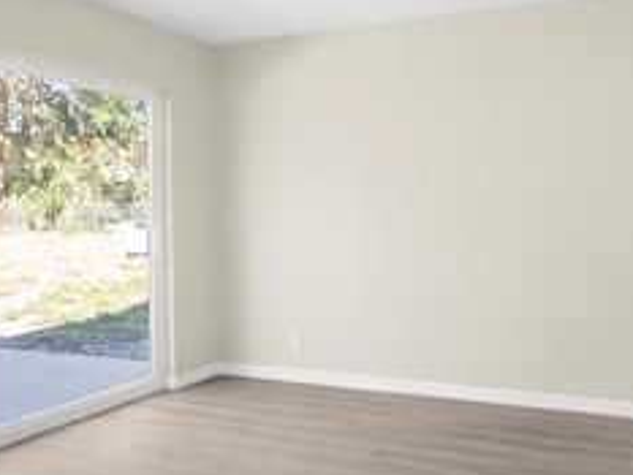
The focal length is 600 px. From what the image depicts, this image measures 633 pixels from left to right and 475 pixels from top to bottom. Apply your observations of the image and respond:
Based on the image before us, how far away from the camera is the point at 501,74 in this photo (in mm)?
3756

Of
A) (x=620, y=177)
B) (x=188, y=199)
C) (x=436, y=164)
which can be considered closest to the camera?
(x=620, y=177)

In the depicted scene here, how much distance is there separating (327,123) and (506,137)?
1331 millimetres

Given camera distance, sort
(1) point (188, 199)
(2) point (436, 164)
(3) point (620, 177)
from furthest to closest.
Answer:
(1) point (188, 199) → (2) point (436, 164) → (3) point (620, 177)

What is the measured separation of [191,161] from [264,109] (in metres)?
0.67

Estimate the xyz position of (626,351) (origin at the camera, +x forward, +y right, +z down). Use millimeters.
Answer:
(3407, 1903, 687)

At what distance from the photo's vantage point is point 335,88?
4.38 meters

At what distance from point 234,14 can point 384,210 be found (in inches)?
64.8

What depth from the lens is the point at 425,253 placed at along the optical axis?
13.4 feet

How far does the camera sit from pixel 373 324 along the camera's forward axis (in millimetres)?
4309

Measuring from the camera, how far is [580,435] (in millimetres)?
3183

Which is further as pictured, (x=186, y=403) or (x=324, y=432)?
(x=186, y=403)

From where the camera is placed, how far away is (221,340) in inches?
197

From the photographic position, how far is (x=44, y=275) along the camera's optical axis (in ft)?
13.0

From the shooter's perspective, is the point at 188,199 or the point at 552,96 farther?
the point at 188,199

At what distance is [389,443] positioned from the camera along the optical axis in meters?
3.28

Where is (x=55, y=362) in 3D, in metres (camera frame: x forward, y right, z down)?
(4.91, -1.85, 0.92)

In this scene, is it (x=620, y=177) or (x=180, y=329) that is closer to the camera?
(x=620, y=177)

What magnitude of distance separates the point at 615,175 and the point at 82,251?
3413 millimetres

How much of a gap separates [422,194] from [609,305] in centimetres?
142

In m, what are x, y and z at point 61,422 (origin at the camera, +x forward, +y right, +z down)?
(3.93, -1.45, 1.09)

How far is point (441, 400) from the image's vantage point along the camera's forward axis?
399 centimetres

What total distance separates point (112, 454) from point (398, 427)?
1528 mm
